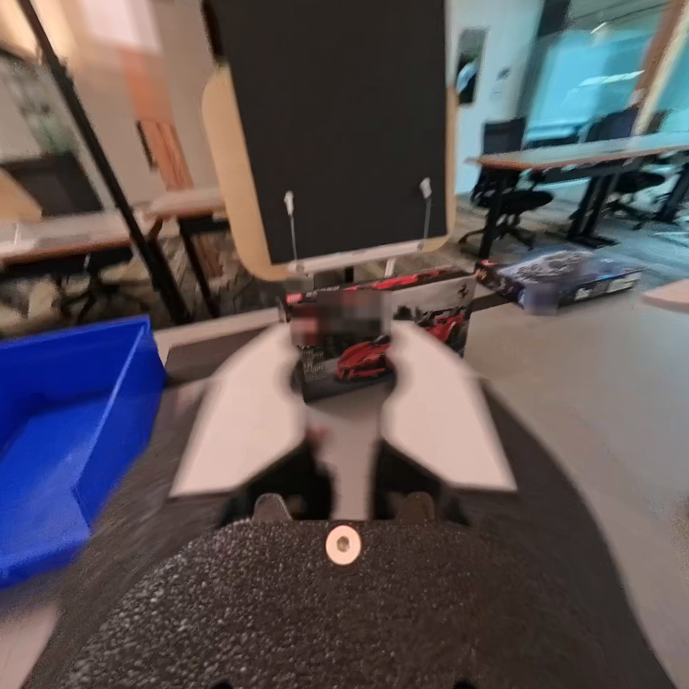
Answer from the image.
**Question:** Tell me the distance from the camera to the spot at pixel [591, 370]. Report lengths in m.
**Answer:** Somewhere near 0.43 meters.

**Question:** Measure the straight-line distance from the spot at pixel [32, 244] to the spot at pixel [465, 347]. Report lengths in m.
**Answer:** It comes to 1.87 meters.

**Question:** So which is further, the spot at pixel [467, 48] or the spot at pixel [178, 463]?
**Answer:** the spot at pixel [467, 48]

**Question:** How far back from the lens is the spot at pixel [462, 116] in m?
**Answer:** 4.39 meters.

